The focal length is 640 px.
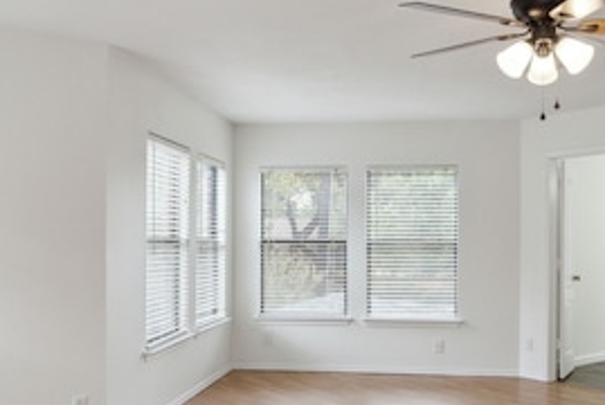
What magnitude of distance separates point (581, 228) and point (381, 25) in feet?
14.4

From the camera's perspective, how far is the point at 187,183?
564 centimetres

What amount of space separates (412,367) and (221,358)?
78.3 inches

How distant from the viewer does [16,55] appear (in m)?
3.98

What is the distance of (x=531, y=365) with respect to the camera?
624cm

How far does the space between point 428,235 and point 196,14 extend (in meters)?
3.77

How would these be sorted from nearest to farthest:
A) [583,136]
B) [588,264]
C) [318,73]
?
[318,73] < [583,136] < [588,264]

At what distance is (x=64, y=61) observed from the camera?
4.13 m

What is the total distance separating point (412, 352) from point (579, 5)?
15.1ft

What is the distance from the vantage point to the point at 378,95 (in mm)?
5517

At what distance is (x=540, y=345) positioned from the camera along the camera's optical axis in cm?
614

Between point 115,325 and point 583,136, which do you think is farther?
point 583,136

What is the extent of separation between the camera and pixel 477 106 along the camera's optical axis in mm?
5915

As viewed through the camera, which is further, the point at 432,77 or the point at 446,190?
the point at 446,190

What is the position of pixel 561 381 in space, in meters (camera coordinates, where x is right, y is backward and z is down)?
(2.60, -6.14, 1.80)

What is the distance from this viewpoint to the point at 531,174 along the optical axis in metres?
6.34

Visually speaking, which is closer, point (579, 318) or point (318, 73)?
point (318, 73)

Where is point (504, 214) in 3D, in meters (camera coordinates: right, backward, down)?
(2.09, -6.45, 0.14)

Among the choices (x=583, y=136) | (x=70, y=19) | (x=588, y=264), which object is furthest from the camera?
(x=588, y=264)

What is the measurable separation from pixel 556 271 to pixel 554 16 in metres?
3.98

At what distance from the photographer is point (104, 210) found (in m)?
4.18

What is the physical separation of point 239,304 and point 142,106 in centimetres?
281

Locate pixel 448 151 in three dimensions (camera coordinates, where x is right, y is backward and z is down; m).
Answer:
(1.54, -6.63, -0.50)
